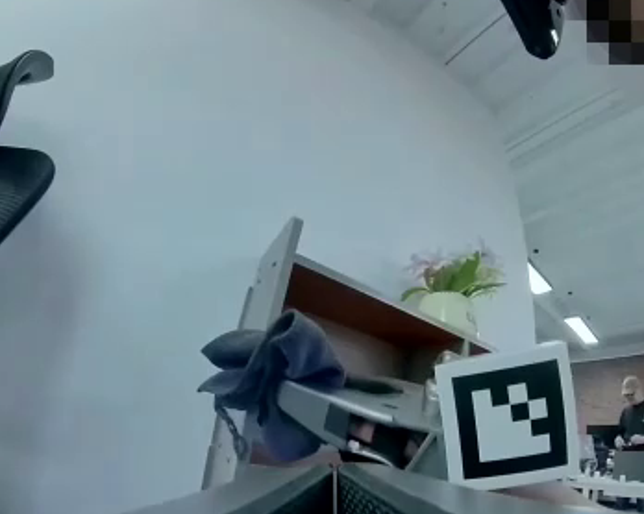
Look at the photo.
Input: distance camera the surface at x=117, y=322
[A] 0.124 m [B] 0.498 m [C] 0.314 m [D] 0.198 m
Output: C
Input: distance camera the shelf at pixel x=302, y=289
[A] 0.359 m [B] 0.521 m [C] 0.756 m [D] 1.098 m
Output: A
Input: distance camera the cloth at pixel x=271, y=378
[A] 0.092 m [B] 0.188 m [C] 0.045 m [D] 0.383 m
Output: B
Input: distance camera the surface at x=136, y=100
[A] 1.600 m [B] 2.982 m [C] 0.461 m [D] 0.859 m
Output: C
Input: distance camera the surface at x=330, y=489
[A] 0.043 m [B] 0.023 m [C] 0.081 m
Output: C
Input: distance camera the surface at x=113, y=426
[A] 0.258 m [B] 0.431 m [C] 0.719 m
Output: A
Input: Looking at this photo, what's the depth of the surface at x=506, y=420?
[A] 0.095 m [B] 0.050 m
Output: A
